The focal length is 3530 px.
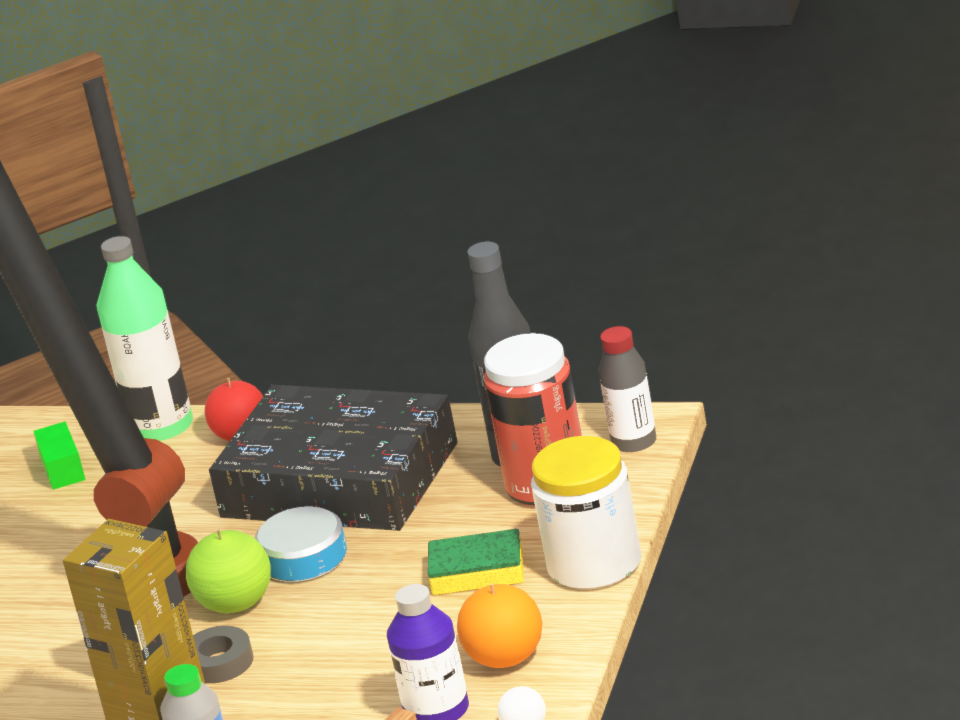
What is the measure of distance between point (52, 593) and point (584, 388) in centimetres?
203.6

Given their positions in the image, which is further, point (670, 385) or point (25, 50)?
point (25, 50)

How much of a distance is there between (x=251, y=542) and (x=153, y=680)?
252 mm

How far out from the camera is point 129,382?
140.89 inches

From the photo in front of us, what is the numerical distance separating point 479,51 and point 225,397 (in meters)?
2.79

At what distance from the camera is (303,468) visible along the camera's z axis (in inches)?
134.15

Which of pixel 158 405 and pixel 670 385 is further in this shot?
pixel 670 385

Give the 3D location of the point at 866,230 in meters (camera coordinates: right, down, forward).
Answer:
(0.615, -0.206, 5.617)

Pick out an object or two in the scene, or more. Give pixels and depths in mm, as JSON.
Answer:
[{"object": "bottle", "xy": [625, 392], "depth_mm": 3408}, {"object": "jar", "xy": [528, 405], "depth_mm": 3321}]

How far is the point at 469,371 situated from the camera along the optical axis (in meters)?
5.44

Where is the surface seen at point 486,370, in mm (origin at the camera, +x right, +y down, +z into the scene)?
(6, 10, 3338)

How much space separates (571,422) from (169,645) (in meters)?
0.48

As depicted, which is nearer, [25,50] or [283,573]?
[283,573]

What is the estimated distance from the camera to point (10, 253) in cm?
320.7

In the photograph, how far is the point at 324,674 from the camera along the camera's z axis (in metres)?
3.21

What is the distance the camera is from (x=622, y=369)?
11.153 ft

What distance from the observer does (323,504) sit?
340.7 cm

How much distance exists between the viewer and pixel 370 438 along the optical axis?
11.268 feet
